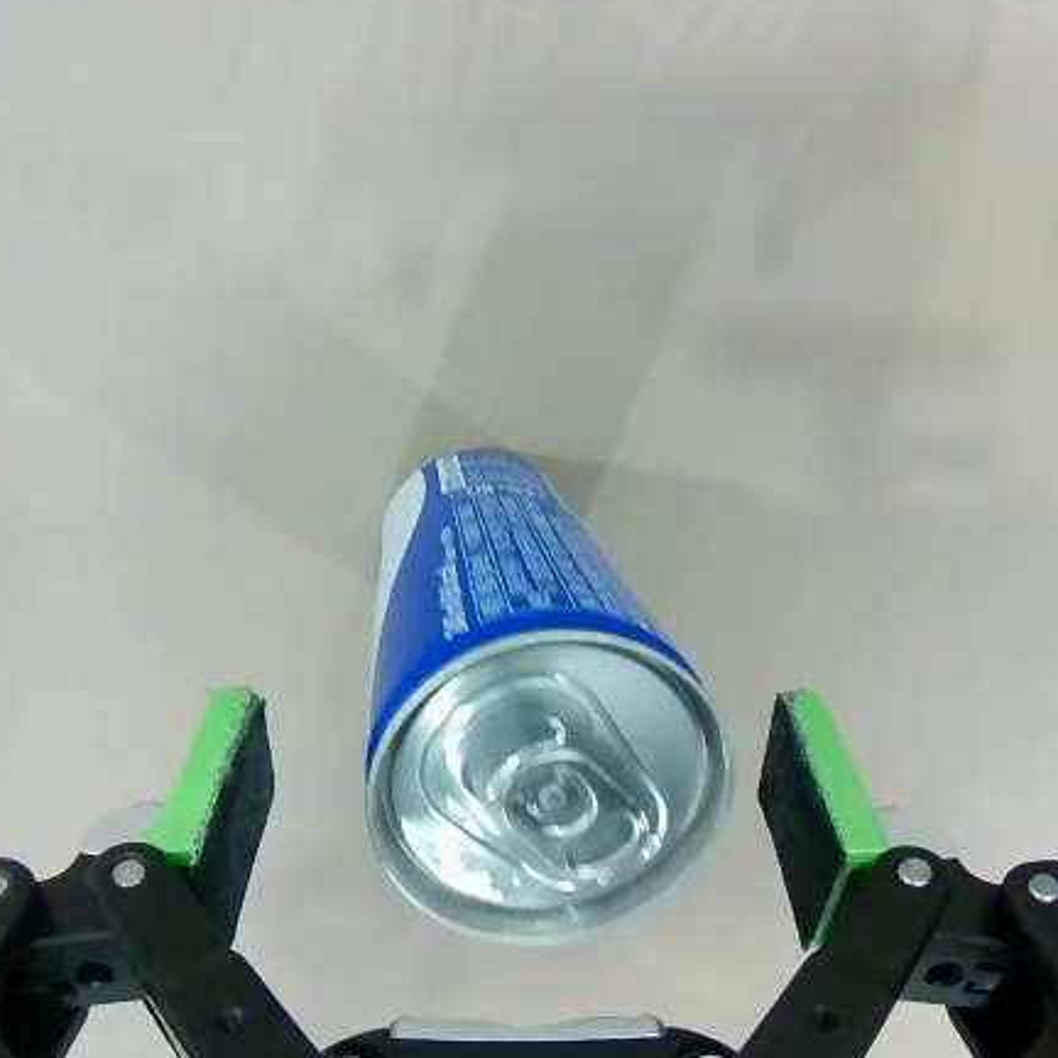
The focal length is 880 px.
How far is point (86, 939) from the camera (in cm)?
8.3
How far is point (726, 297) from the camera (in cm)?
23.5
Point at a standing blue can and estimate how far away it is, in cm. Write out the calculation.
Location: (535, 706)
Opposite edges: (368, 811), (638, 603)
Apparent span = sqrt((638 - 368)**2 + (811 - 603)**2) = 341 px
Real span ~ 4.8 cm
Depth = focal length * real span / apparent span = 880 * 4.8 / 341 = 12.4 cm
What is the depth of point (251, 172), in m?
0.21
